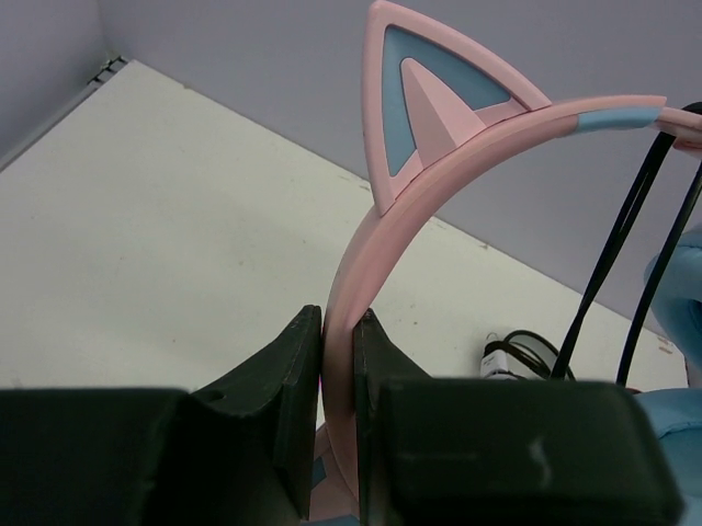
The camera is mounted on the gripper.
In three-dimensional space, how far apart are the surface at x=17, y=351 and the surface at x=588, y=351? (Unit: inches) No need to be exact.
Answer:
31
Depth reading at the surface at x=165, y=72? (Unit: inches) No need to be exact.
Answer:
26
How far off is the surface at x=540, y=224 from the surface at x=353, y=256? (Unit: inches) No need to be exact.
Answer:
25
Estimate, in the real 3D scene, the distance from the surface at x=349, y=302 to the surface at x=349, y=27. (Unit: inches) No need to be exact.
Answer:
20
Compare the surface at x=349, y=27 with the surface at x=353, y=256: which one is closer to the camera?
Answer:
surface at x=353, y=256
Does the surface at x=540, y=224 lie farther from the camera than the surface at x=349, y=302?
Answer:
yep
